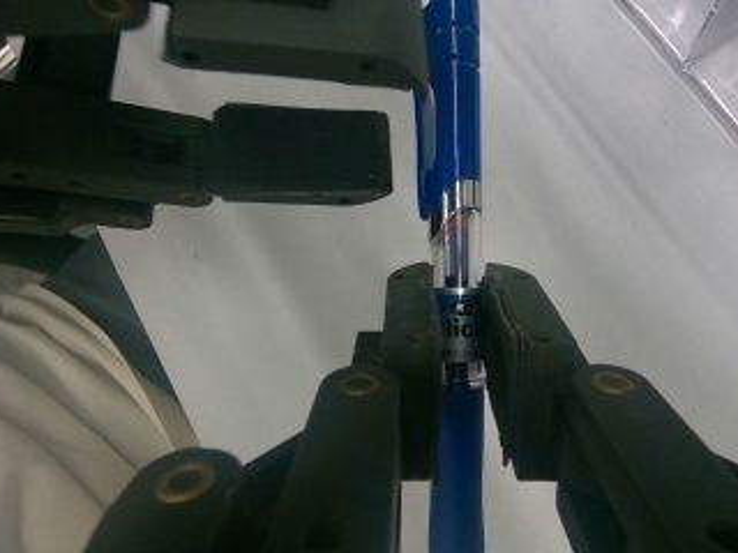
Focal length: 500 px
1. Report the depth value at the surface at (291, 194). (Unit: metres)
0.119 m.
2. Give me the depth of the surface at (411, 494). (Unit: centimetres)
18.6 cm.
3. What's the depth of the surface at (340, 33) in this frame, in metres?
0.078 m.
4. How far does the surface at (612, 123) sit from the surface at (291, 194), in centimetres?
12.2 cm.
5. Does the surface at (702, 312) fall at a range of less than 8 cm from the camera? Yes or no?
No.
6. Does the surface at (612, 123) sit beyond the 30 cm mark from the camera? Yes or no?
No.
